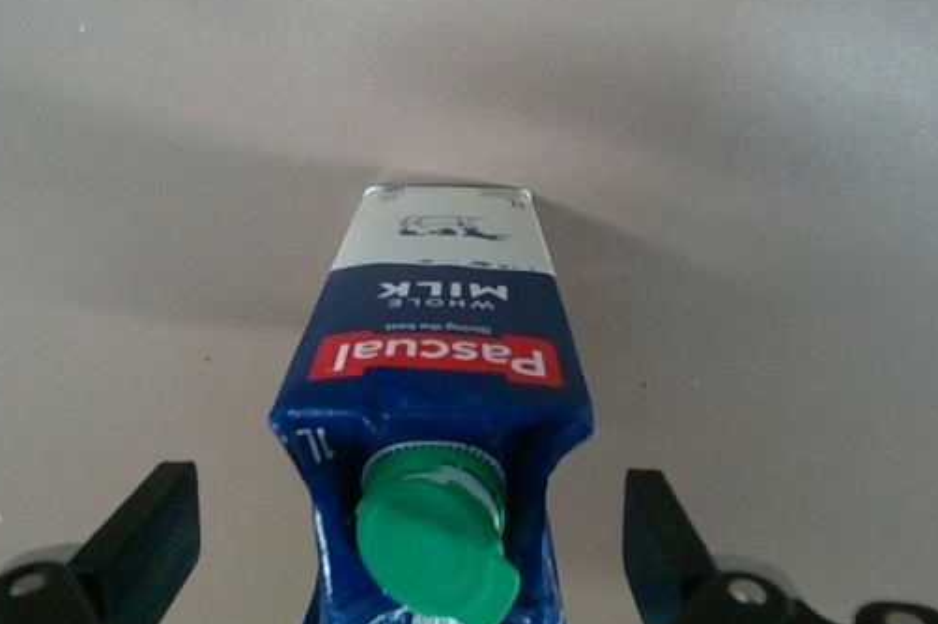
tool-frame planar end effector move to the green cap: right by 0.6 cm, then up by 1.6 cm
